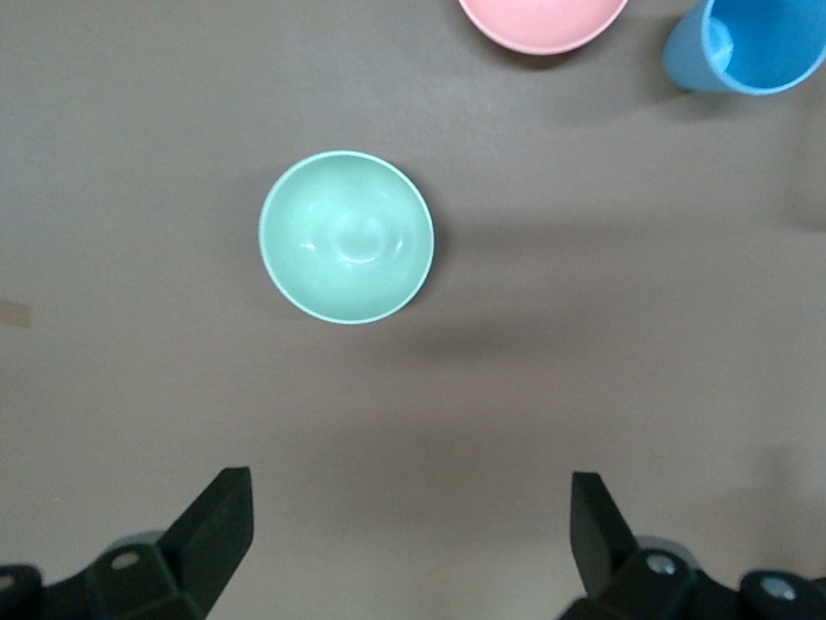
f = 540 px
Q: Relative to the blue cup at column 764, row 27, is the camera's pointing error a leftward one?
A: Yes
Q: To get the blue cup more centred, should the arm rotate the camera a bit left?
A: No
